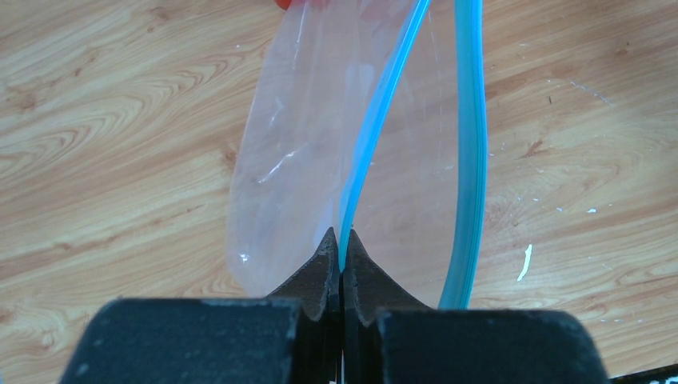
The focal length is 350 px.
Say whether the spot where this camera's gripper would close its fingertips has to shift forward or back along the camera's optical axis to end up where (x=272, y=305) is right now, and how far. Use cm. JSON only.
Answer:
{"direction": "back", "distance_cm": 11.4}

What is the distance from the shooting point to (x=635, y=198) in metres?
0.29

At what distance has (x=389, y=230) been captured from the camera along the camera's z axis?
1.048 feet

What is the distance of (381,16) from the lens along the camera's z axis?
1.077 ft

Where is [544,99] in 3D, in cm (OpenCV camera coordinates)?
(17.7, -8.5, 30.5)

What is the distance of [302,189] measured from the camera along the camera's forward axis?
1.096 ft

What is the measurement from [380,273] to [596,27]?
0.34 meters

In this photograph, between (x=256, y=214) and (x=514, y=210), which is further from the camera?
(x=256, y=214)

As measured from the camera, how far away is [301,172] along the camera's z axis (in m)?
0.33

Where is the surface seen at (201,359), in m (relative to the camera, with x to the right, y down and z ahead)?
(-0.013, 0.015, 0.031)

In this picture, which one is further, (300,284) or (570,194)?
(570,194)

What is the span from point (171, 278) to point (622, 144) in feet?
1.44

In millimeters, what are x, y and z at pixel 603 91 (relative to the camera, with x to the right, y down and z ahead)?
(225, -91, 299)

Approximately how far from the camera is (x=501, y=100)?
310 mm

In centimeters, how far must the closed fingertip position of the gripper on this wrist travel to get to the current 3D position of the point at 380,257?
17.8

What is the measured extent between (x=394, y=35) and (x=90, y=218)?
1.200 feet

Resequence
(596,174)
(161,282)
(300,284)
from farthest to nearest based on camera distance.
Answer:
(161,282), (596,174), (300,284)

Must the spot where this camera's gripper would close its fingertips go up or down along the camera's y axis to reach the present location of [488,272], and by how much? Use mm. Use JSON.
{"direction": "down", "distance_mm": 51}

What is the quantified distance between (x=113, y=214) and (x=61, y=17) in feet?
0.76

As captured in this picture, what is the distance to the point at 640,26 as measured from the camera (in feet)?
0.97

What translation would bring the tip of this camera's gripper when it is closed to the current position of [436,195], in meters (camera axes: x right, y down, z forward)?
(0.085, -0.017, 0.165)

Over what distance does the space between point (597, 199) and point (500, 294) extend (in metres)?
0.12

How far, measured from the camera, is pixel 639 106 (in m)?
0.29

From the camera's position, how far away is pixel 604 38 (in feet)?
0.99

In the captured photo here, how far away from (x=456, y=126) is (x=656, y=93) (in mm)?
167

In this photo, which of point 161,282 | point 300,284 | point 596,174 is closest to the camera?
point 300,284

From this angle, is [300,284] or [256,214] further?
[256,214]
